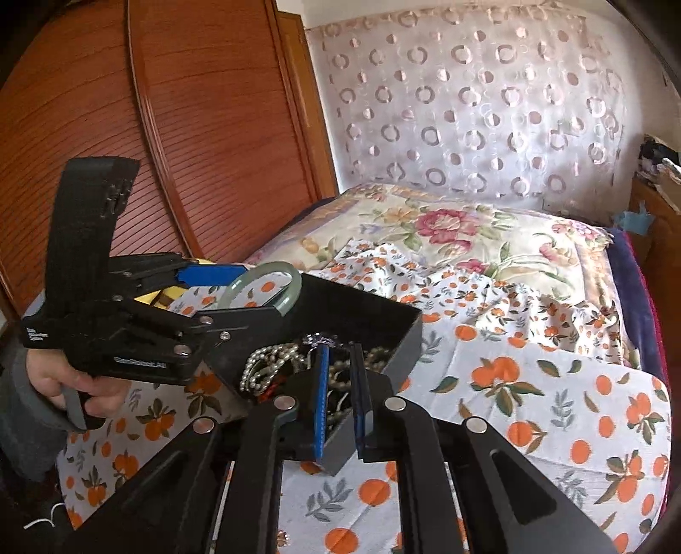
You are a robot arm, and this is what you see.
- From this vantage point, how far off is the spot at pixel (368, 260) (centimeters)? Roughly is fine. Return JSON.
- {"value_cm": 74}
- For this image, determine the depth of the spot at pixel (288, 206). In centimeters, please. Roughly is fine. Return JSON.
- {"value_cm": 121}
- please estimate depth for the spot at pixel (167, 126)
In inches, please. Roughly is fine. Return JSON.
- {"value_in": 25}
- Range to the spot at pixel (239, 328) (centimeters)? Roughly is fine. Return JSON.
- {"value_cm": 14}
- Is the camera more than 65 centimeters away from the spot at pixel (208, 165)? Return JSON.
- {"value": true}
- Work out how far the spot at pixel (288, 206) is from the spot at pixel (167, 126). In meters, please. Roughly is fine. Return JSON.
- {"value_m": 0.70}
